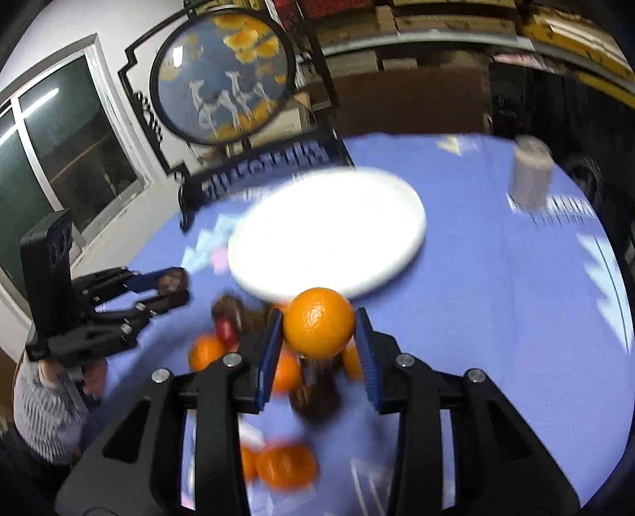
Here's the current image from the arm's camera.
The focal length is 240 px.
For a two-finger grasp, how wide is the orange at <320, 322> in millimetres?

roughly 34 millimetres

